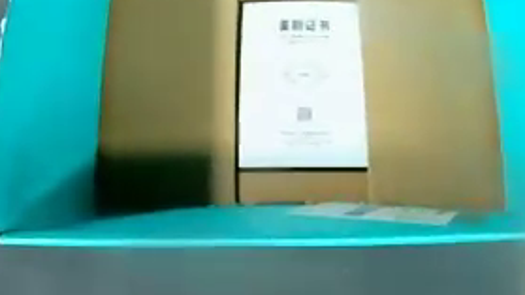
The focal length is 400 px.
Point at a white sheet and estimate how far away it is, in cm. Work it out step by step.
Location: (302, 87)
Endpoints: (239, 85), (364, 85)
Apparent span = 364 - 239 = 125 px
Real span ~ 11.2 cm
Depth = focal length * real span / apparent span = 400 * 11.2 / 125 = 35.8 cm
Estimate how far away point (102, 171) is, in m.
0.340
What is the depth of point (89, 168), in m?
0.322
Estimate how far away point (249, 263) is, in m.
0.349
